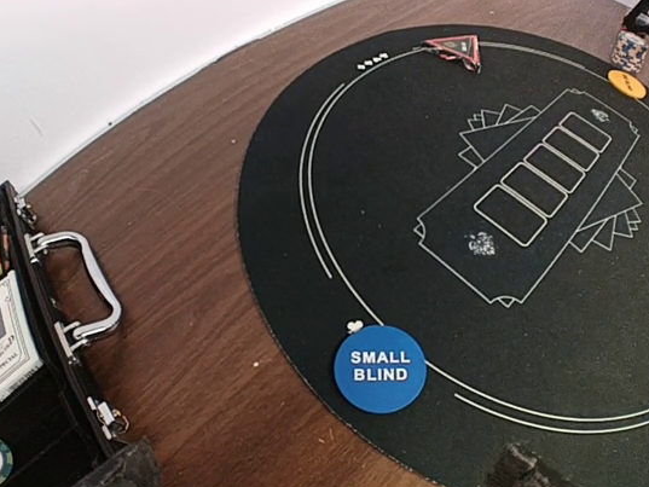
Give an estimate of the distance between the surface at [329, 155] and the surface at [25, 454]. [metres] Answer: 0.296 meters
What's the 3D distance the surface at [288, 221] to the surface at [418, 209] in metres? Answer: 0.087 meters
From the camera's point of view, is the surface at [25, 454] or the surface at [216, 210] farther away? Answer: the surface at [216, 210]
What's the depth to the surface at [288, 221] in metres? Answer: 0.269 meters
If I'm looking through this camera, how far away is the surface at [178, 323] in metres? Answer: 0.235 meters
